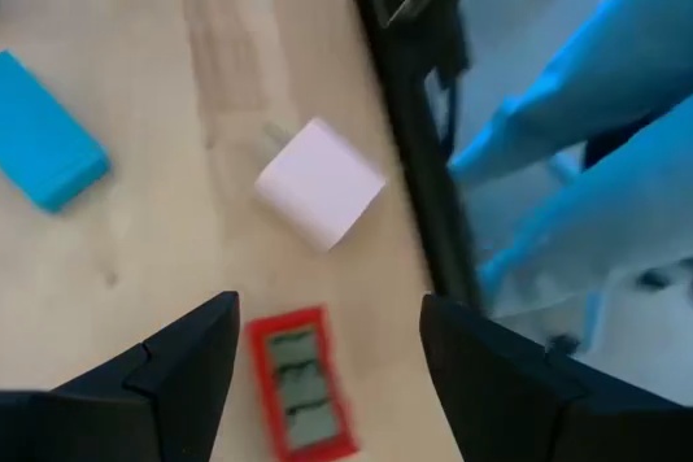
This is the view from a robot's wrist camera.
Moving the teal block located at (24, 127) which way, left or right, would make it less off-centre in the picture?
[A] right
[B] left
[A]
In image pixels, stepping by dx = x of the teal block located at (24, 127) minus x of the flat red labelled rectangle moves you which way, right or left?
[A] left
[B] right
[A]
If a scanner read this picture from top to bottom, which of the flat red labelled rectangle or the pale pink block located at (317, 182) would get scanned last?
[A] the flat red labelled rectangle
[B] the pale pink block
[A]
